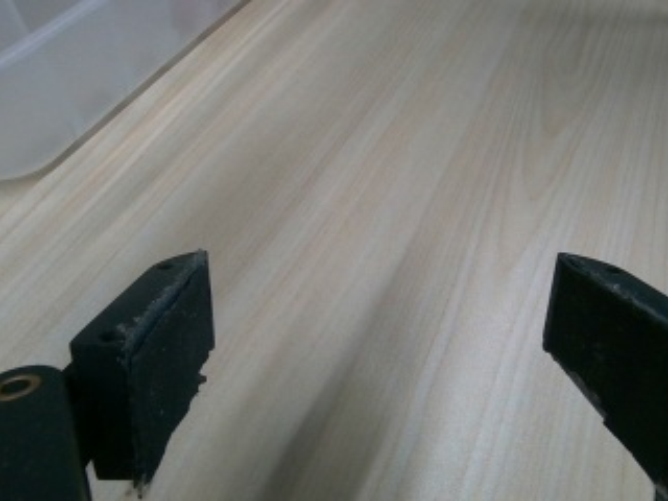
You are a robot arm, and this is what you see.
Give me the range from the camera to pixel x=491, y=159. (in centimetres)
About 19.6cm.

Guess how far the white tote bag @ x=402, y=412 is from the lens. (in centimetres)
I can't spot any white tote bag.

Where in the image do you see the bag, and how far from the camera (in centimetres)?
I can't find the bag in this picture.

